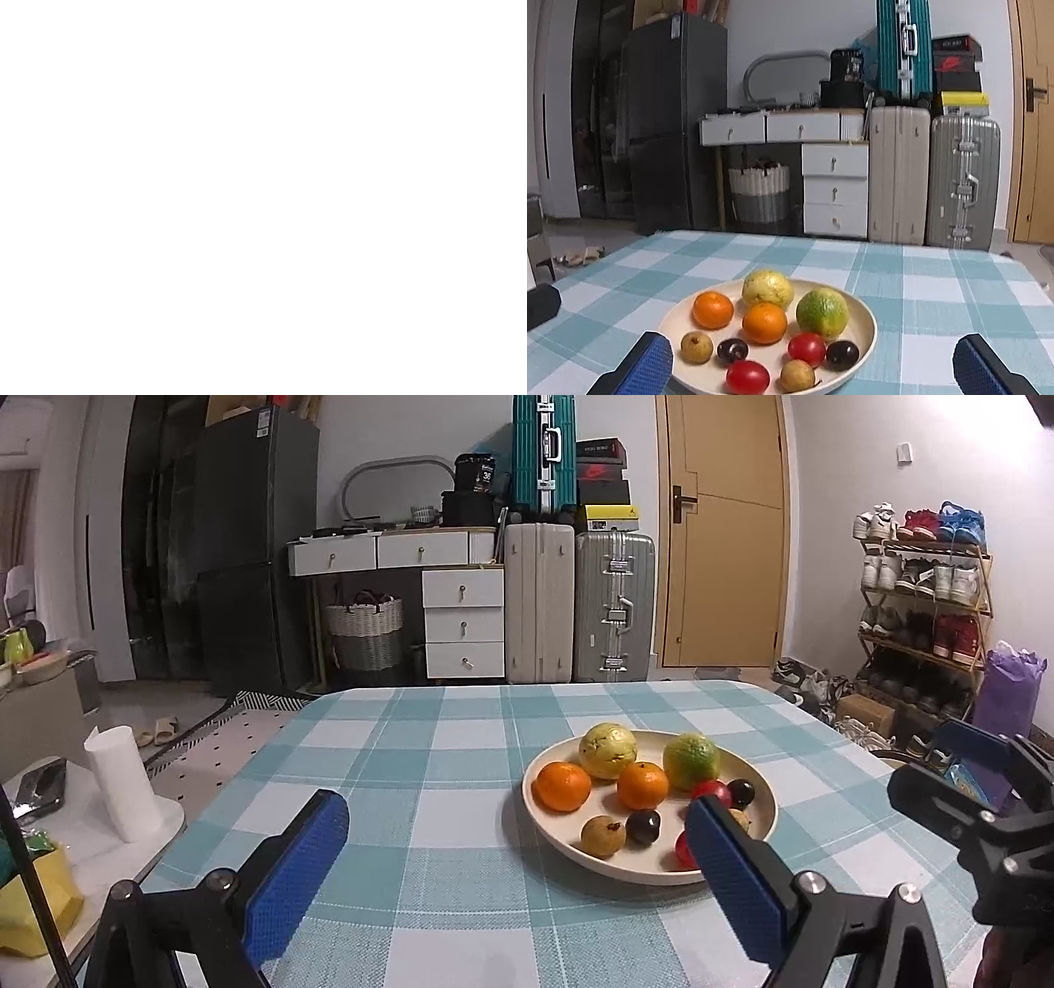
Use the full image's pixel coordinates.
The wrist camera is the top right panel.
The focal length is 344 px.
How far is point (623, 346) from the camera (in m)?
0.29
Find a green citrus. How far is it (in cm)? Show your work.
Position in the image: (822, 313)
Edge pixels: (799, 301), (847, 324)
Size in pixels = √((847 − 799)² + (324 − 301)²) = 53 px
True size ≈ 4.7 cm
Depth = focal length × true size / size in pixels = 344 × 4.7 / 53 = 30.5 cm
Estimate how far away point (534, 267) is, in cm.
129.6
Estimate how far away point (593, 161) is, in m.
2.27
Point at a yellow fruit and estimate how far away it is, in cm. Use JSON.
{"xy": [768, 287], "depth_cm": 33.3}
